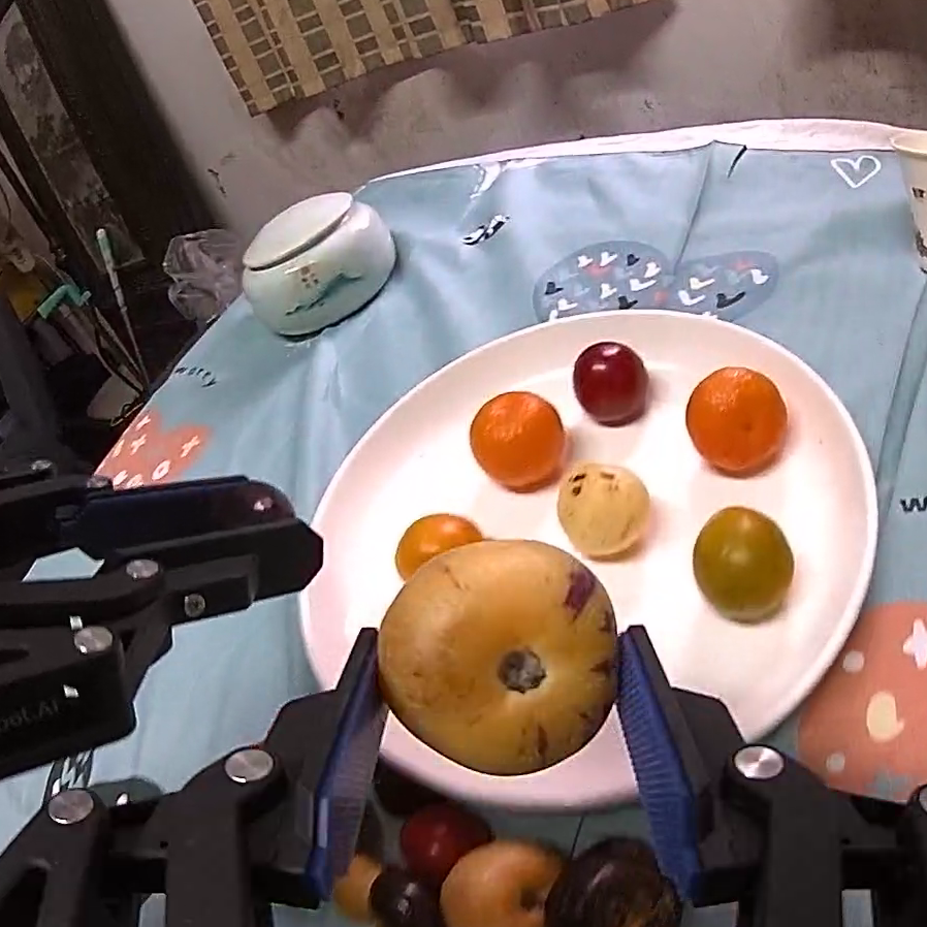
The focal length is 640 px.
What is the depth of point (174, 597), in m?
0.11
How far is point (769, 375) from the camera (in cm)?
27.8
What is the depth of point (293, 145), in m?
1.25
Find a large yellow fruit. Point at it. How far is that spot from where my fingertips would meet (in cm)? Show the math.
Where the fingertips would meet: pixel (512, 658), depth ≈ 12.9 cm
Large yellow fruit: pixel (498, 657), depth ≈ 10.3 cm
Forward = object depth - fingertip depth = 10.3 - 12.9 = -2.6 cm
Right of the fingertips ≈ -0.3 cm
Down from the fingertips ≈ -0.8 cm
Distance = sqrt(forward^2 + right^2 + down^2) = sqrt((-2.6)^2 + (-0.3)^2 + (-0.8)^2) = 2.7 cm
